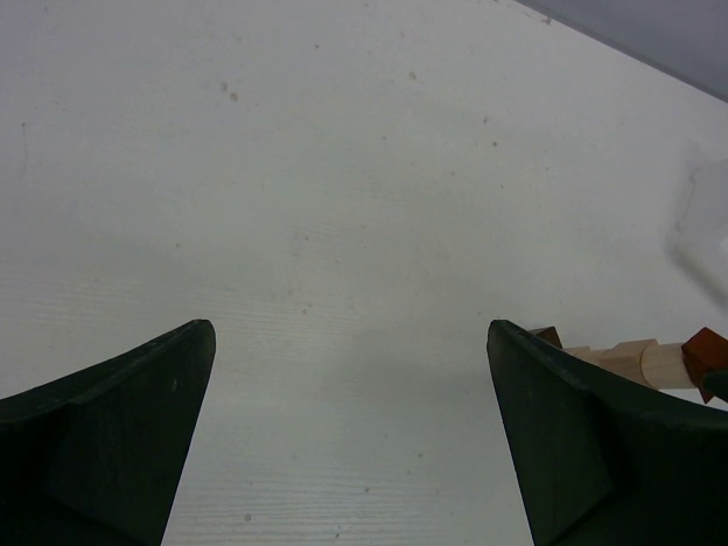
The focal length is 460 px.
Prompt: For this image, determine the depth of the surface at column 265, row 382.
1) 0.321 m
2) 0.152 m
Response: 1

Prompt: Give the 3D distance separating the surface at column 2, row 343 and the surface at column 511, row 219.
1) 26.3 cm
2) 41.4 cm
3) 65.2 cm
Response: 2

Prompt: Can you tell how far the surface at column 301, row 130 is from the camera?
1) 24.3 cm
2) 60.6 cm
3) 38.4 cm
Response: 3

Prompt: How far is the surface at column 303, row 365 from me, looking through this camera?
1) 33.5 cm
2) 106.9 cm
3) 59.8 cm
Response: 1

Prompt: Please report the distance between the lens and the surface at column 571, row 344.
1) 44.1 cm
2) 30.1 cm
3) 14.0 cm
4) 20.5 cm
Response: 1

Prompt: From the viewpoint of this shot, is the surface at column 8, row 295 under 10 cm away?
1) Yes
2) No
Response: 2

